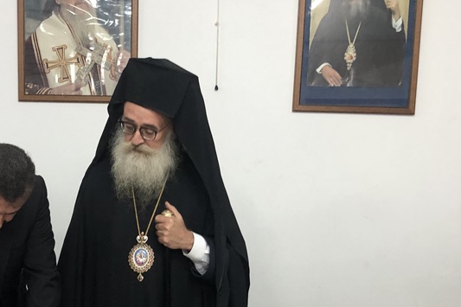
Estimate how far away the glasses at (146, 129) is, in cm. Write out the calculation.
Edge pixels: (118, 128), (169, 129)
True size ≈ 16.3 cm
Apparent size = √((169 - 118)² + (129 - 128)²) = 51 px
Focal length ≈ 750 px
Depth = focal length · true size / apparent size = 750 · 16.3 / 51 = 239.7 cm
